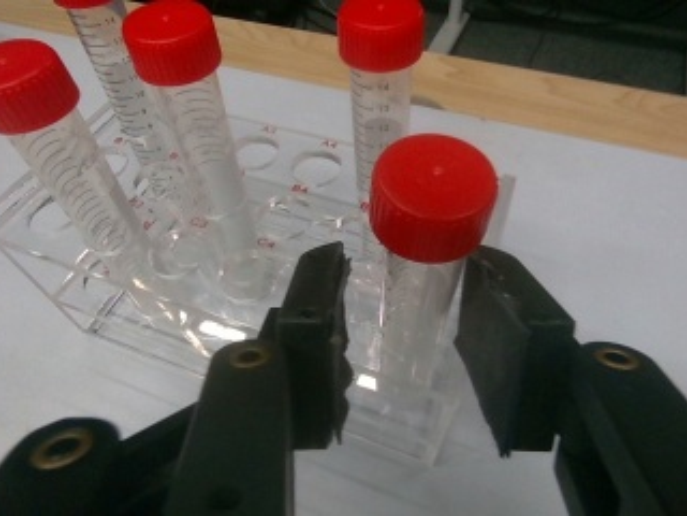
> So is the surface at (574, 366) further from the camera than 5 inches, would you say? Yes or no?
No.
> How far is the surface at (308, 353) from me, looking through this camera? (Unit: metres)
Approximately 0.075 metres.
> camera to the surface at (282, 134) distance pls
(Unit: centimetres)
17.2 centimetres from the camera.
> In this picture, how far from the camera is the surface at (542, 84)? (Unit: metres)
Depth: 0.335 metres.
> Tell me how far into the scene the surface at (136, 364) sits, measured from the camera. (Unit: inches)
The camera is 7.7 inches from the surface at (136, 364).
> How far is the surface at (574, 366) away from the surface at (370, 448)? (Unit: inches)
roughly 4.6 inches
